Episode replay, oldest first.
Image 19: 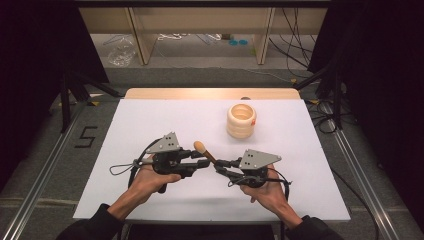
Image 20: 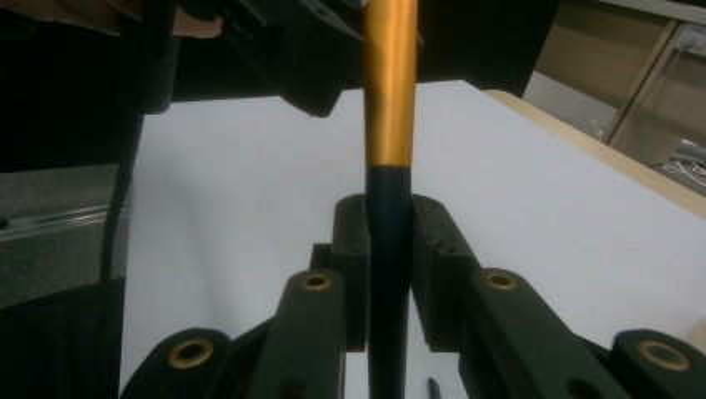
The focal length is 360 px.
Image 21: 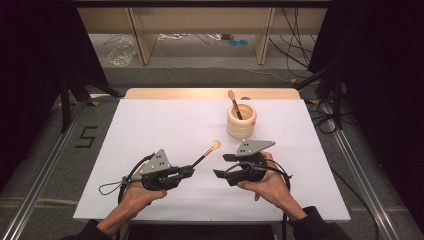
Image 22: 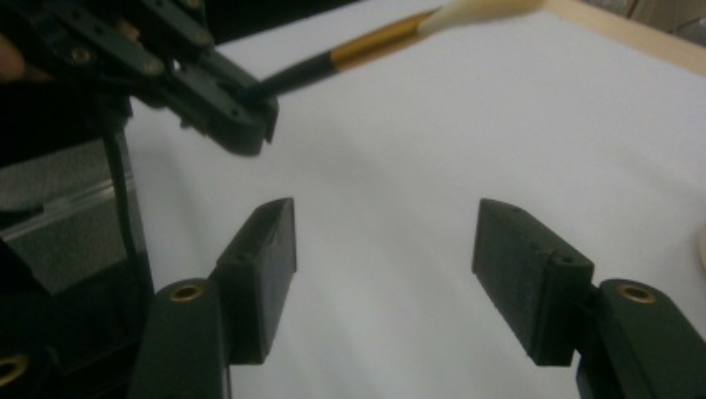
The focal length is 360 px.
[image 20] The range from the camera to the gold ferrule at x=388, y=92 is 87 mm.
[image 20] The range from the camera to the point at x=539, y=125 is 538 mm.
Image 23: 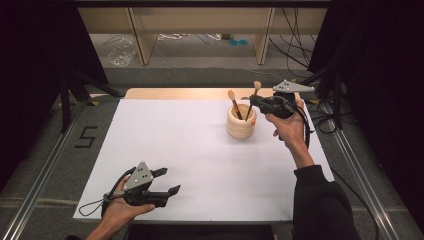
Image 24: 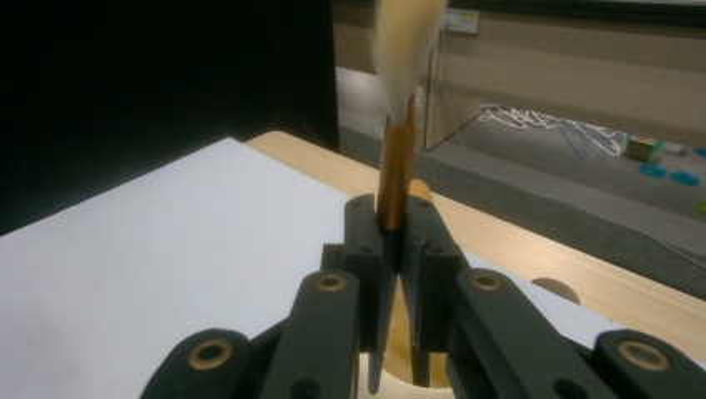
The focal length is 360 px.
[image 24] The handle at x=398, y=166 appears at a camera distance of 89 mm.
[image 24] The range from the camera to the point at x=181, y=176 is 536 mm.
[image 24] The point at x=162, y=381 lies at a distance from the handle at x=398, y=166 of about 64 mm.
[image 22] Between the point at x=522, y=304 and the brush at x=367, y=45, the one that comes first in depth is the point at x=522, y=304.
